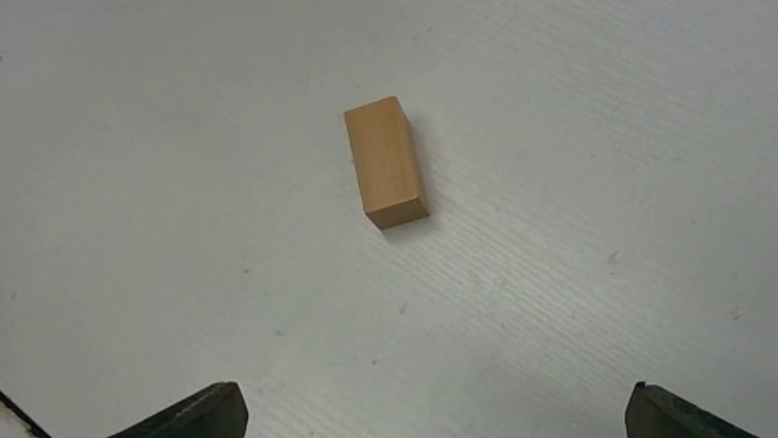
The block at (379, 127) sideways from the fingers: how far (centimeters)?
Left: 2.4 cm.
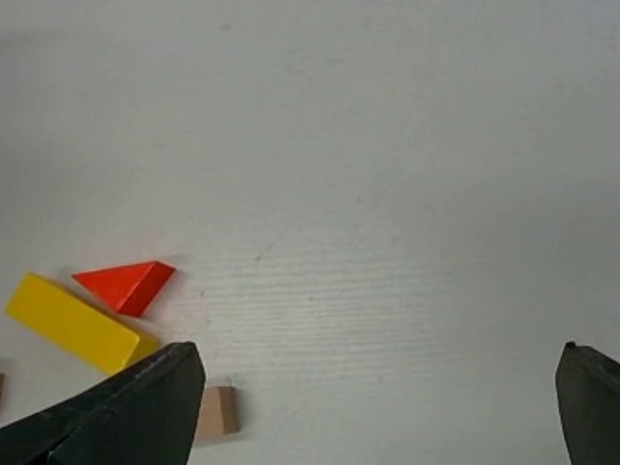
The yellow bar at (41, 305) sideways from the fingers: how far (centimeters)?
Left: 17.4 cm.
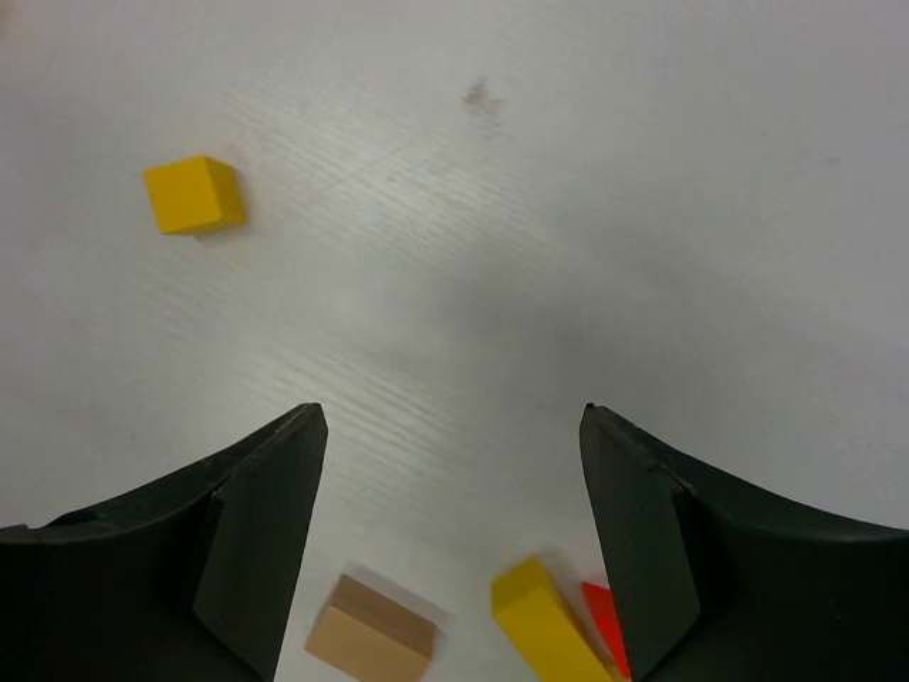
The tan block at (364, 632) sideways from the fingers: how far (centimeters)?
Left: 3.6 cm.
